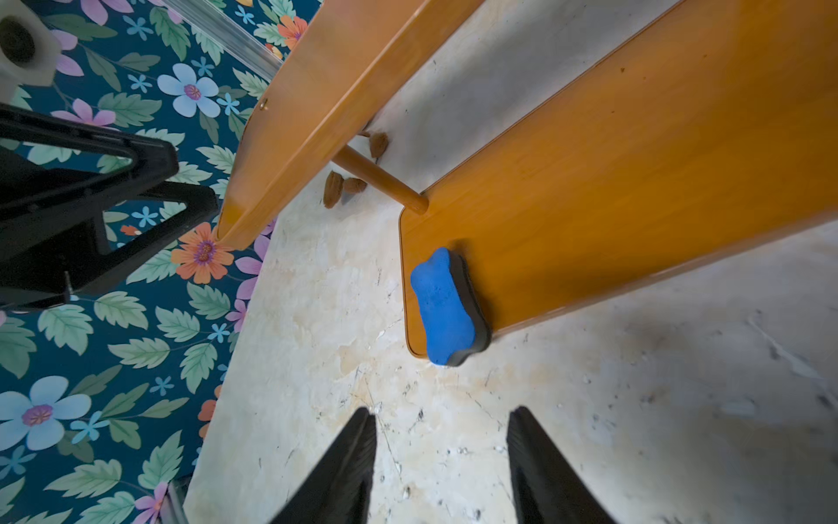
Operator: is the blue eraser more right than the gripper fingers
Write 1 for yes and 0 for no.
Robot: 1
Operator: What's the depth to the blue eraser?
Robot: 17.0 centimetres
